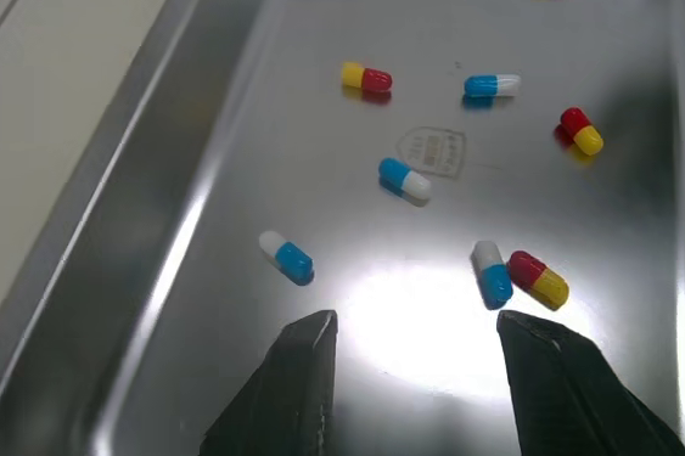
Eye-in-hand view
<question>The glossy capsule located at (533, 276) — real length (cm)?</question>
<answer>2.0 centimetres</answer>
